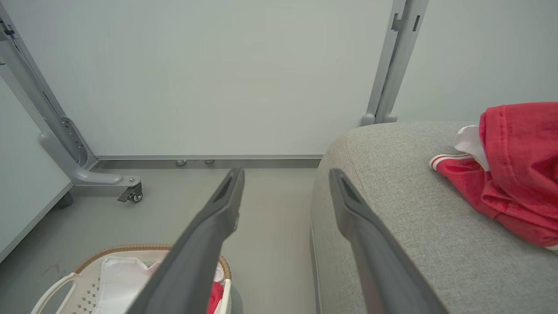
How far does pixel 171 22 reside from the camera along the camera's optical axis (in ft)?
1.653

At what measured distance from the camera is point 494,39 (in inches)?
20.21

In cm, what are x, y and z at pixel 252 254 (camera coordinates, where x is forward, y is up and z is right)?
(54.3, -25.2, -6.8)

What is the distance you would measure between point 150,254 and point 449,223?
0.484m

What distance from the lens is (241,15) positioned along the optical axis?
19.54 inches

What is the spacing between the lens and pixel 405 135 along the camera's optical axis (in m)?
0.339

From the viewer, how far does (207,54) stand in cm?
54.9

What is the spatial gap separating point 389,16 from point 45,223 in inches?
44.28

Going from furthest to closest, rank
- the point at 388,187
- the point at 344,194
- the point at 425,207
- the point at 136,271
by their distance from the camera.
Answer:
the point at 136,271
the point at 388,187
the point at 425,207
the point at 344,194

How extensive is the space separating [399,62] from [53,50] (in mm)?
922

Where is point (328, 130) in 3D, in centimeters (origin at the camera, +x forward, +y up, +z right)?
(68.6, 8.3, 15.8)

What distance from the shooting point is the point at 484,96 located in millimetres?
607

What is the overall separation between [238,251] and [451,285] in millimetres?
472

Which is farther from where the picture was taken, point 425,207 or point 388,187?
point 388,187

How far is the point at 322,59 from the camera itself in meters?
0.558

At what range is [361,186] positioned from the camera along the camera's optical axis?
28.9cm

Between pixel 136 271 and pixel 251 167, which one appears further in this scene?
pixel 251 167

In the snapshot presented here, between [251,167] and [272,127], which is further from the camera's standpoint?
[251,167]

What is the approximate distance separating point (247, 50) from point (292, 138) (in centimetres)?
29.7

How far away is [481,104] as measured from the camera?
0.624m

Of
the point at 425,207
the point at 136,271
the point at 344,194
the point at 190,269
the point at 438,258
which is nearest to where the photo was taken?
the point at 190,269

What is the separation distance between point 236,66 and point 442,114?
632mm

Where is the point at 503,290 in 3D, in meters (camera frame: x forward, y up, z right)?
(0.159, -0.107, 0.180)
